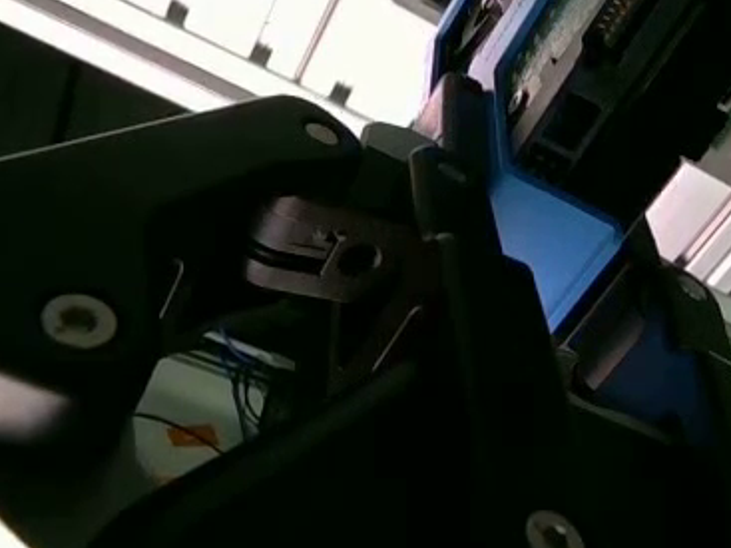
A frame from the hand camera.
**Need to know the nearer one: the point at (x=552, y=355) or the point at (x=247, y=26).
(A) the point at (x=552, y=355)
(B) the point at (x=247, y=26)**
(A)

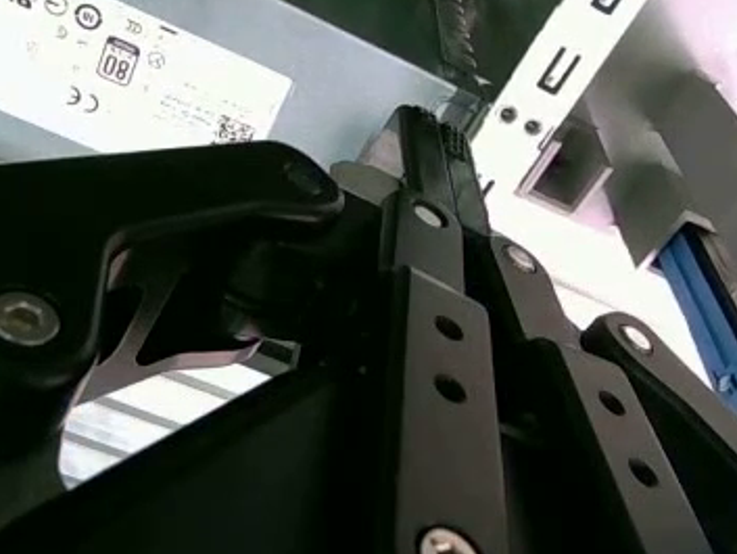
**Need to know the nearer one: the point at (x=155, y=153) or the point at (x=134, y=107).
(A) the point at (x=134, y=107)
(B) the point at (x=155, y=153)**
(B)

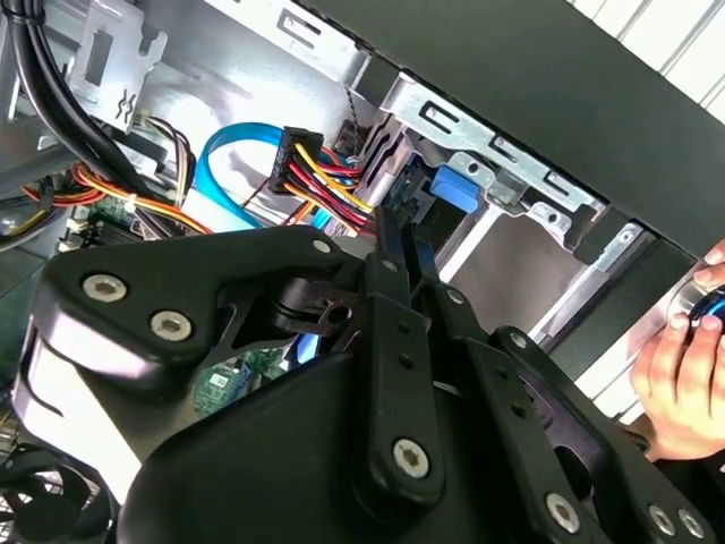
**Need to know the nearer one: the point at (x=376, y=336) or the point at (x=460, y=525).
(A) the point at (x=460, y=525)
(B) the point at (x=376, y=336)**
(A)

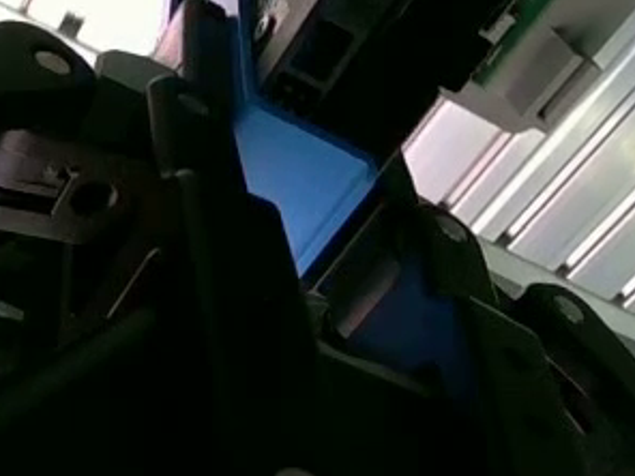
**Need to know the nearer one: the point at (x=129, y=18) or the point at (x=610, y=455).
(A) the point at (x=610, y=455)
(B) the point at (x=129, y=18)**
(A)

